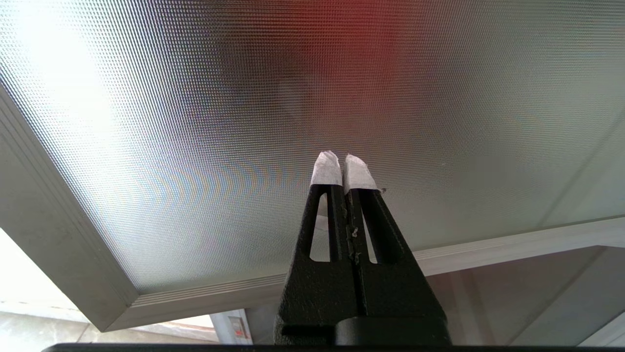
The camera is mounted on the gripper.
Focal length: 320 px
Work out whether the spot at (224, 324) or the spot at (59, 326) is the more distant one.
The spot at (59, 326).

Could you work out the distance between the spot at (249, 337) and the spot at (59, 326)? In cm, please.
96.9 cm.

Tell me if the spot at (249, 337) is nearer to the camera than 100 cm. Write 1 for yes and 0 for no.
1

